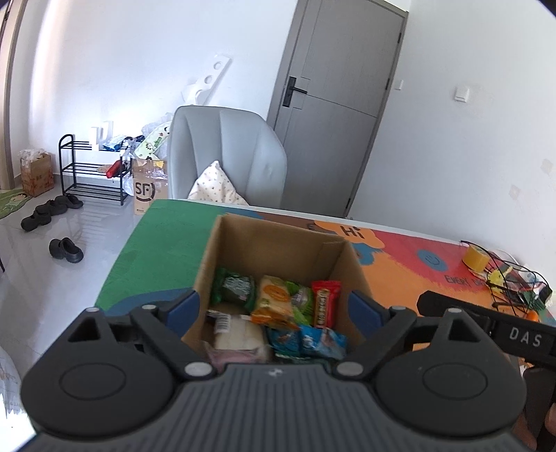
From the camera, how far is pixel (386, 143)?
1.74 m from the camera.
which is nearer, pixel (310, 91) or pixel (90, 231)
Pixel (90, 231) is in front.
Pixel (439, 116) vs pixel (294, 164), which is nearer the lens?
Pixel (439, 116) is nearer the lens.
How far does pixel (60, 198) lie from the point of view of this shot?
That's 1.48 m.
What's the camera depth reading for pixel (385, 160)?
The depth is 1.74 m.
